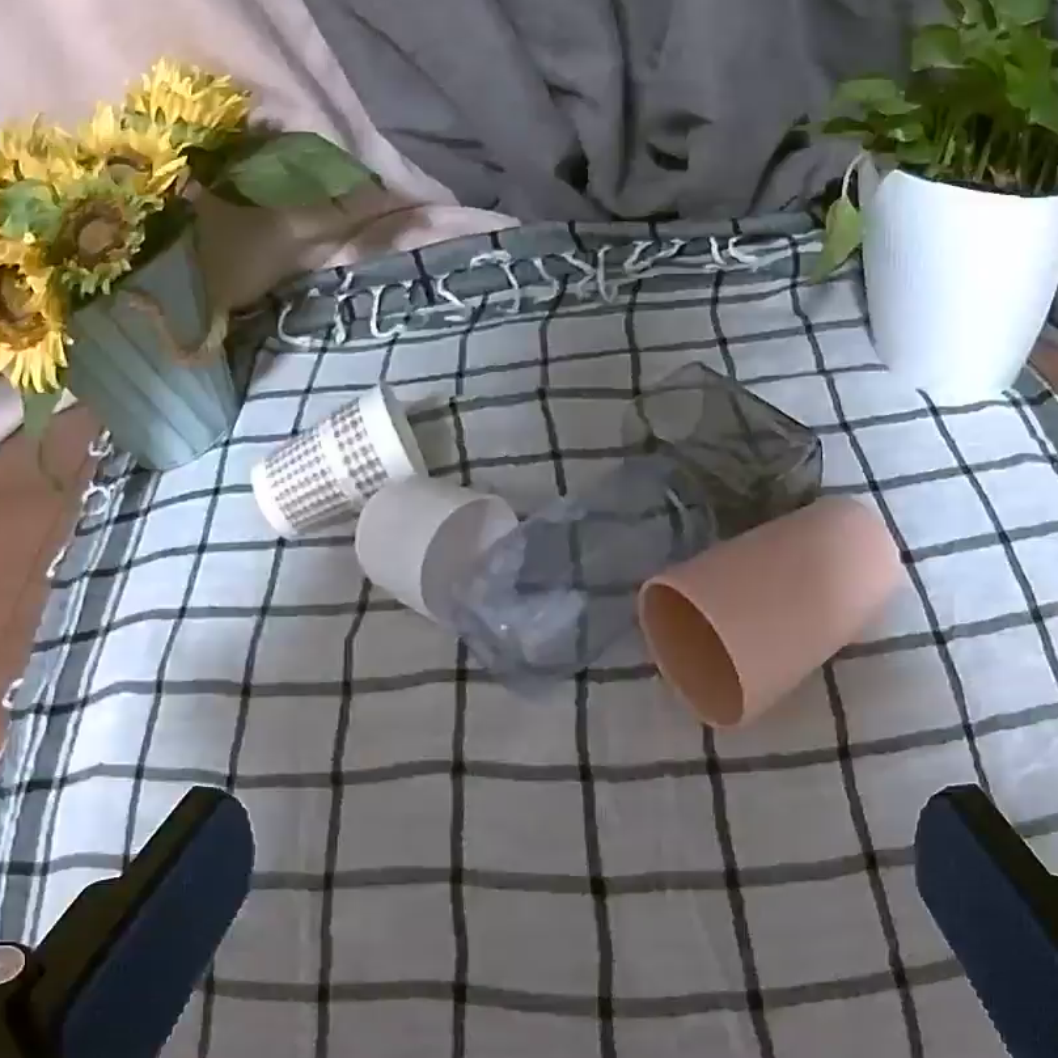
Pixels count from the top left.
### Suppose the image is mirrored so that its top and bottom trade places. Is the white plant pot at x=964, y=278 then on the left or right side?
Right.

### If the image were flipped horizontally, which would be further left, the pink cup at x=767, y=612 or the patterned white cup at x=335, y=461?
The pink cup.

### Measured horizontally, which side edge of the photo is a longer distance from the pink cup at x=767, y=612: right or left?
Left.

